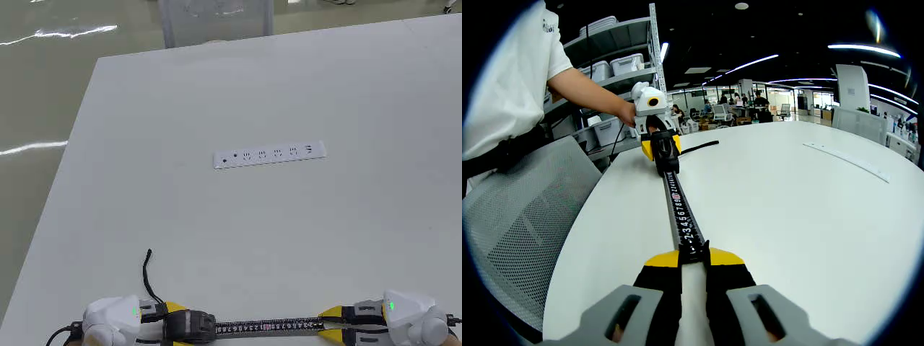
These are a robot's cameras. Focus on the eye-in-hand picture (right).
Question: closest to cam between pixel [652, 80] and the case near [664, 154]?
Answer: case near [664, 154]

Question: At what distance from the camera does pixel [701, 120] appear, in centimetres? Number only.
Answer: 518.3

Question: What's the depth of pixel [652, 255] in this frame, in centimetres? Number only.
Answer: 13.1

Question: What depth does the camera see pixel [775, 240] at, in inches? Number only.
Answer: 4.8

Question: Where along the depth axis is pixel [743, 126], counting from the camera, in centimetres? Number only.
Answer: 72.9

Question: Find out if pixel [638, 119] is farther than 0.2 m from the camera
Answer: yes

